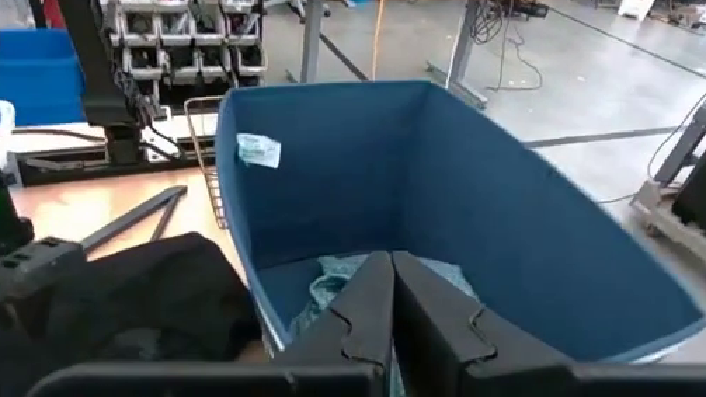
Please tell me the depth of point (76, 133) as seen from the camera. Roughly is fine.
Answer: About 82 cm
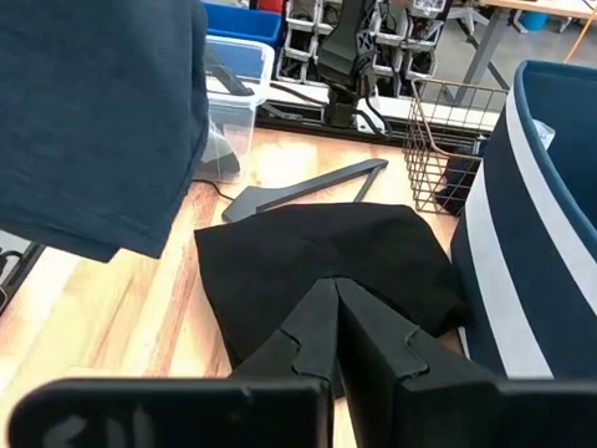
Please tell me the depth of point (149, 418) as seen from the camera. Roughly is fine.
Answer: About 3 cm
